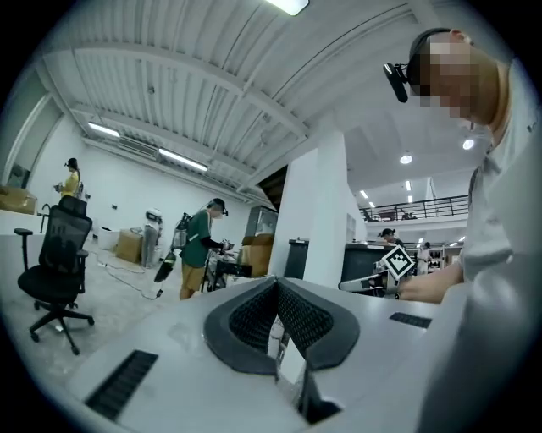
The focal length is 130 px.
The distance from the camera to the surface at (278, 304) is 0.10 meters.
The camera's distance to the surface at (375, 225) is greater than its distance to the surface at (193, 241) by 4.01 meters.
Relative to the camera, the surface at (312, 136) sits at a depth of 1.50 meters.
